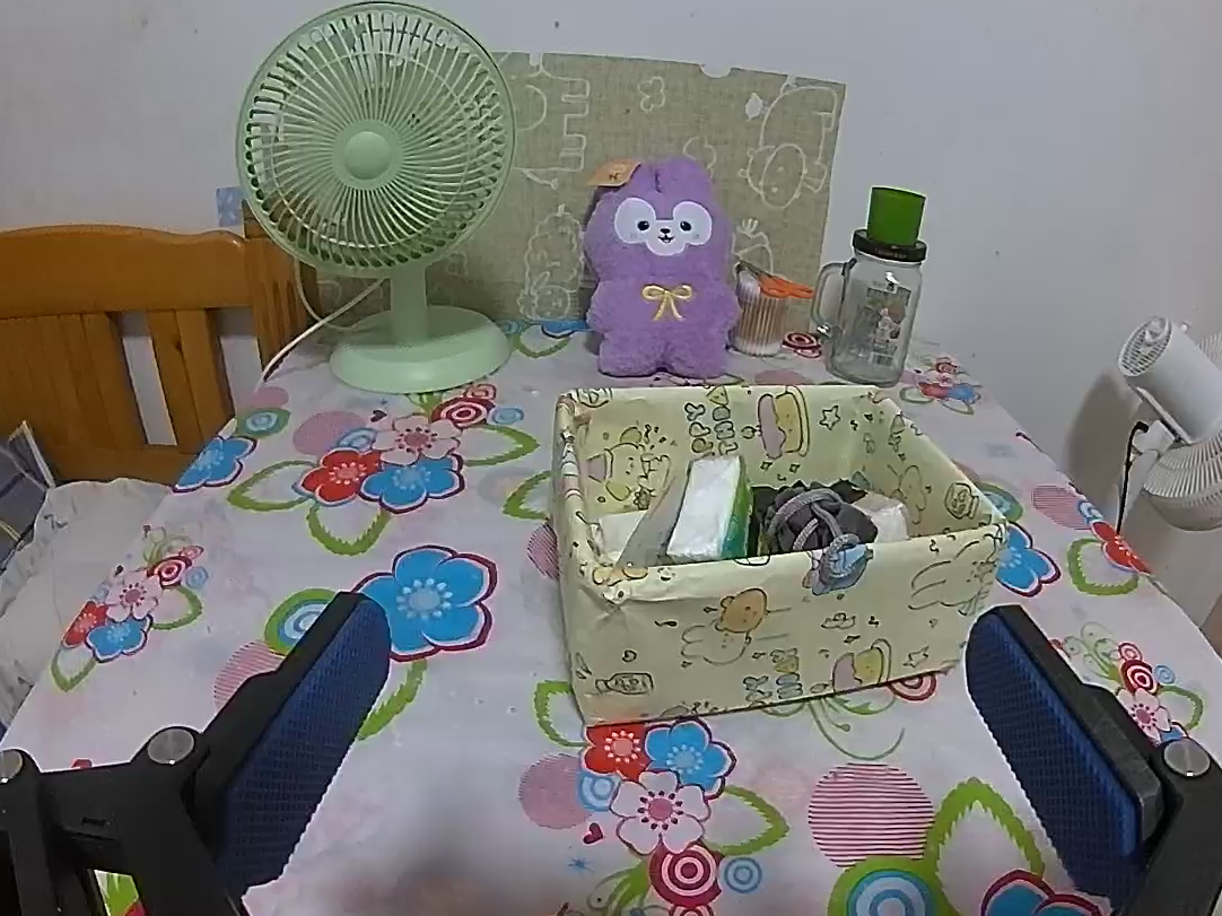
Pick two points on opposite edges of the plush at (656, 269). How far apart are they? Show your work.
Real size: about 13.6 cm
Edges: (590, 271), (734, 267)
Size in pixels = sqrt((734 - 590)^2 + (271 - 267)^2) = 144 px
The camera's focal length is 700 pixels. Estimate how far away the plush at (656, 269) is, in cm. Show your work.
Distance = focal length * real size / size in pixels = 700 * 13.6 / 144 = 66.1 cm
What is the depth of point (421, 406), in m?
0.555
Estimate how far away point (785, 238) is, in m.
0.743
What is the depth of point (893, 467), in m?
0.385
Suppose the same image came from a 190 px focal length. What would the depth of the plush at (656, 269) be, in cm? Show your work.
Distance = focal length * real size / size in pixels = 190 * 13.6 / 144 = 17.9 cm
